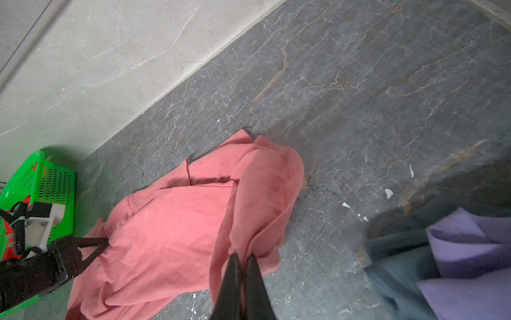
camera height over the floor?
0.264 m
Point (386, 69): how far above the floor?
0.000 m
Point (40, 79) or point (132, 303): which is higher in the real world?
point (40, 79)
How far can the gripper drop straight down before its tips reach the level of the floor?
0.169 m
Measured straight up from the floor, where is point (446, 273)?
0.061 m
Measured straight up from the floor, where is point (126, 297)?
0.024 m
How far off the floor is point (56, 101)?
0.131 m
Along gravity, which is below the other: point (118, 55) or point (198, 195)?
point (198, 195)
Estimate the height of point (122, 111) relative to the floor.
0.018 m
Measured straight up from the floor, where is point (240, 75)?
0.000 m
